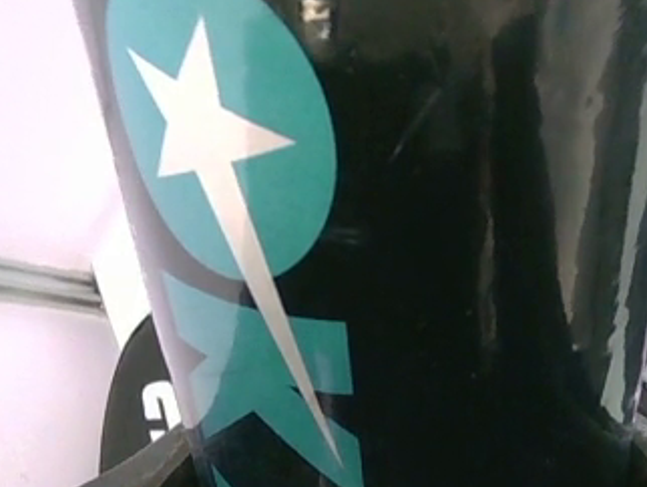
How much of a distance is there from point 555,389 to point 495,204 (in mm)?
25

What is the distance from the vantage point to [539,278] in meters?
0.074

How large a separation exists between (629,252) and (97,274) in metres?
0.793

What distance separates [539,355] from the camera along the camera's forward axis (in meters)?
0.079

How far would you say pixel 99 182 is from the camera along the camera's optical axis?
79.3 centimetres

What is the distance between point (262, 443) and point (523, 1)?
55 mm

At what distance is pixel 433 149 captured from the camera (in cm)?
6.7

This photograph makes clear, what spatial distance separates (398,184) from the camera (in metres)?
0.068

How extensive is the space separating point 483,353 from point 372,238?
0.017 meters

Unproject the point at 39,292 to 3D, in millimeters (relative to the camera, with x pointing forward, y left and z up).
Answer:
(822, 279, -51)

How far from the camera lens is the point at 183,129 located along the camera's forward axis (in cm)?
7.3

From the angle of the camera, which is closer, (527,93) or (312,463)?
(527,93)

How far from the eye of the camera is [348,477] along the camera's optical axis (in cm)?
8.6

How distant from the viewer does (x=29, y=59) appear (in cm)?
69.6

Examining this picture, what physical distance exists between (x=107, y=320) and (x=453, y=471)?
2.694 ft

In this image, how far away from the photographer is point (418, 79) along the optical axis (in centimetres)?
6.4

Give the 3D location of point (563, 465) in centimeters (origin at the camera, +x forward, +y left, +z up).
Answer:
(8.9, -2.8, -2.6)

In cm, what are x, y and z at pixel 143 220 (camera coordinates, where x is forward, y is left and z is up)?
(8.6, 1.8, 0.2)

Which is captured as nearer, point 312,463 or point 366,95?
point 366,95
